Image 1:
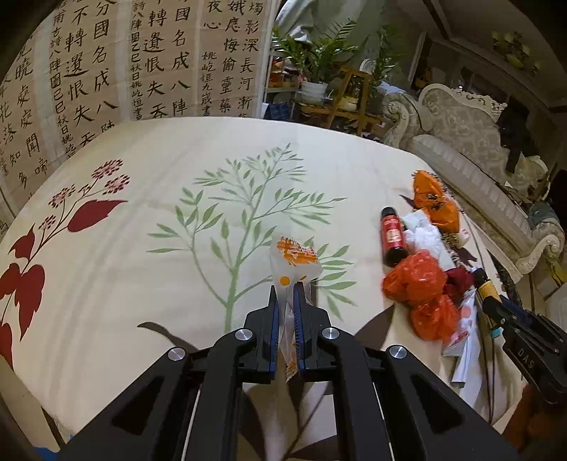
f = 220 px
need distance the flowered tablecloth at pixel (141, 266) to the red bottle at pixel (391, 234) Roughly 22.2 cm
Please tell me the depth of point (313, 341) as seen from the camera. Roughly 7.4 cm
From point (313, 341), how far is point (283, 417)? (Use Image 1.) Roughly 7.3 cm
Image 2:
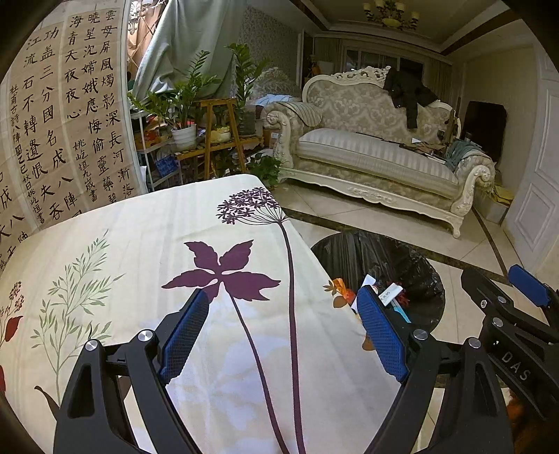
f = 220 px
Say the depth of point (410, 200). Roughly 136.3 cm
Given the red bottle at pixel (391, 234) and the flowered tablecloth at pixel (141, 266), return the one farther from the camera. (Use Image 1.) The red bottle
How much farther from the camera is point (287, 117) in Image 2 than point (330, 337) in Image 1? 134.1 cm
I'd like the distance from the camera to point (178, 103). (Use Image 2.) Roughly 93.7 cm
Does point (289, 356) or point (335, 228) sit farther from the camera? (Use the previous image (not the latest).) Point (335, 228)
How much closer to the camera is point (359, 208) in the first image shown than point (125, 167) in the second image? 57.4 cm
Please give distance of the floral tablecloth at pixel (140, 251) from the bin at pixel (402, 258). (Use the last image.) Roughly 49.4 cm
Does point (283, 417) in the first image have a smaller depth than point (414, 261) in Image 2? Yes
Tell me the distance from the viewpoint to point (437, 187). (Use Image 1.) Roughly 22.5 cm
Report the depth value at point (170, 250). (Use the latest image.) Roughly 27.1 cm
